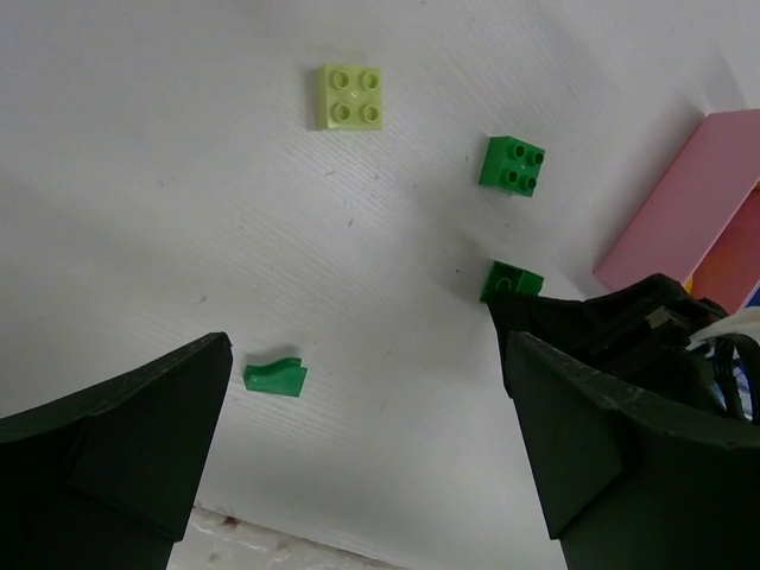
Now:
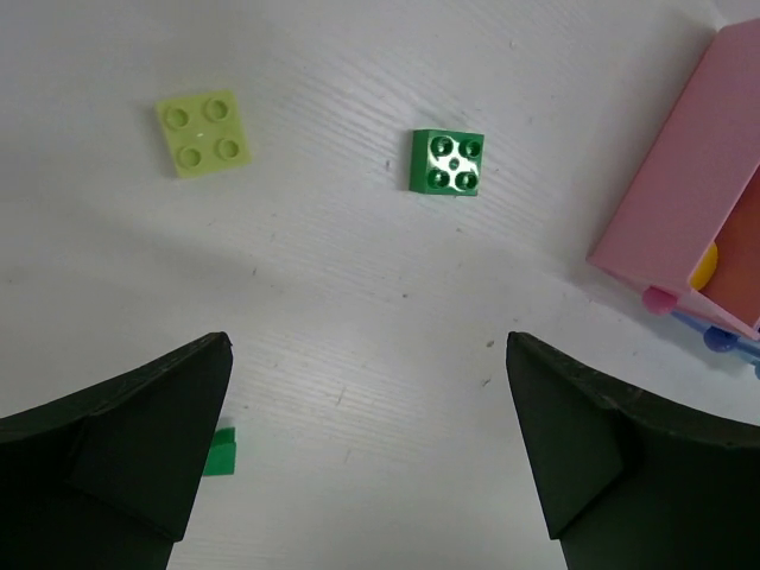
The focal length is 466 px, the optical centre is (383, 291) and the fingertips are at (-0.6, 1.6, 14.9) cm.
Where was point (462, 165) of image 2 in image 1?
[527, 170]
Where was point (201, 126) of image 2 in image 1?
[355, 90]
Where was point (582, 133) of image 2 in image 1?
[606, 169]
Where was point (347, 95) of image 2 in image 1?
[450, 97]
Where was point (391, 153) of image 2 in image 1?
[471, 151]
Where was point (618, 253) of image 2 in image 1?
[620, 269]
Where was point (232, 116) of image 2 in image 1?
[378, 89]
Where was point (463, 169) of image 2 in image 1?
[527, 172]
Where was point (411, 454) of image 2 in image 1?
[434, 418]
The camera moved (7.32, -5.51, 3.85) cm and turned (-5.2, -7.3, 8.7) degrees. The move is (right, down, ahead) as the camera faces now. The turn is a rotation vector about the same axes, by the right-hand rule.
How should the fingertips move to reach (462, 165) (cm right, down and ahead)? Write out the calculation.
Match in image 1: (527, 170)
Lens distortion: small
Corrected for the turn = (527, 170) rotated by (5.2, 7.3, -8.7) degrees = (575, 90)
Parallax in x = 575 - 462 = 113 px
Pixels from centre = 575 - 383 = 192 px
Depth = (focal length * move right - pixels from centre * move ahead) / parallax = (466 * 7.32 - 192 * 3.85) / 113 = (3411.12 - 739.2) / 113 = 2671.92 / 113 = 23.6 cm
Right of the camera = (x - centre x) * depth / focal length = (462 - 383) * 23.6 / 466 = 4.0 cm
Down from the camera = (y - centre y) * depth / focal length = (165 - 291) * 23.6 / 466 = -6.4 cm
From the fingertips = (right, down, depth) - fingertips = (4.0, -6.4, 23.6) - (-0.6, 1.6, 14.9) = (4.6, -8.0, 8.7) cm
Between the fingers? no
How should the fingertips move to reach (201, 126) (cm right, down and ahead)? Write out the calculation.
Match in image 1: (355, 90)
Lens distortion: small
Corrected for the turn = (355, 90) rotated by (5.2, 7.3, -8.7) degrees = (380, 41)
Parallax in x = 380 - 201 = 179 px
Pixels from centre = 380 - 383 = -3 px
Depth = (focal length * move right - pixels from centre * move ahead) / parallax = (466 * 7.32 - (-3) * 3.85) / 179 = (3411.12 - (-11.55)) / 179 = 3422.67 / 179 = 19.1 cm
Right of the camera = (x - centre x) * depth / focal length = (201 - 383) * 19.1 / 466 = -7.5 cm
Down from the camera = (y - centre y) * depth / focal length = (126 - 291) * 19.1 / 466 = -6.8 cm
From the fingertips = (right, down, depth) - fingertips = (-7.5, -6.8, 19.1) - (-0.6, 1.6, 14.9) = (-6.9, -8.4, 4.2) cm
Between the fingers? no
